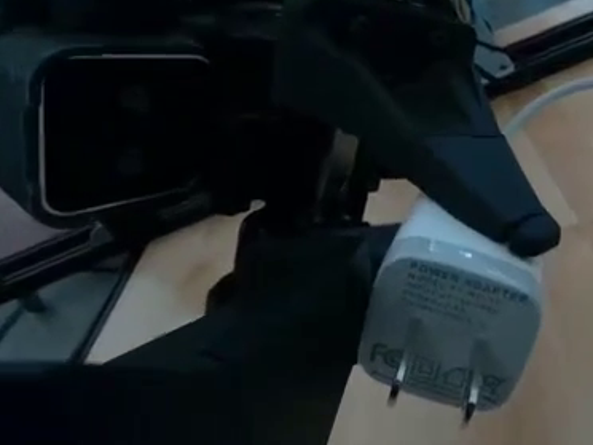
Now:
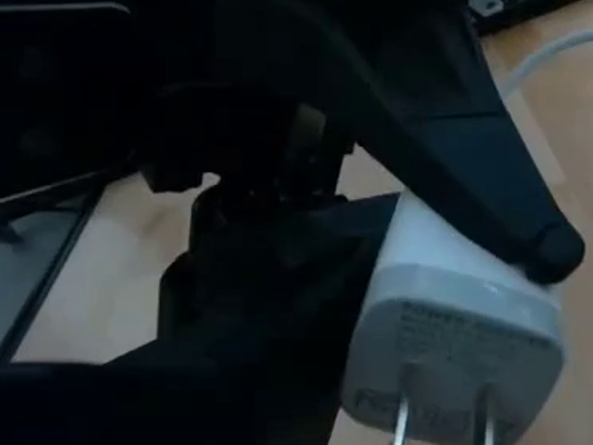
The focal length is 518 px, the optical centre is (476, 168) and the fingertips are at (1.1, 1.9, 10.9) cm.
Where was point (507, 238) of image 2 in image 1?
[495, 219]
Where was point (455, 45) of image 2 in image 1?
[459, 84]
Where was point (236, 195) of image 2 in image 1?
[277, 218]
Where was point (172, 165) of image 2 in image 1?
[228, 189]
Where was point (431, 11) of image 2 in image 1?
[441, 60]
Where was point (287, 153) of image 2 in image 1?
[322, 182]
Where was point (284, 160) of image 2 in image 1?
[319, 187]
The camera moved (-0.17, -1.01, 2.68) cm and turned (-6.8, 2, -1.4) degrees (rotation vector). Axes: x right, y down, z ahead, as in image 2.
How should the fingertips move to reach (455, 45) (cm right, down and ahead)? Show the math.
Same point in image 1: (459, 84)
Lens distortion: too large to triangulate
Depth ≈ 11.2 cm
Right of the camera = (x - centre x) * depth / focal length = (455 - 476) * 11.2 / 518 = -0.5 cm
Down from the camera = (y - centre y) * depth / focal length = (45 - 168) * 11.2 / 518 = -2.7 cm
From the fingertips = (right, down, depth) - fingertips = (-0.5, -2.7, 11.2) - (1.1, 1.9, 10.9) = (-1.6, -4.6, 0.3) cm
Between the fingers? no
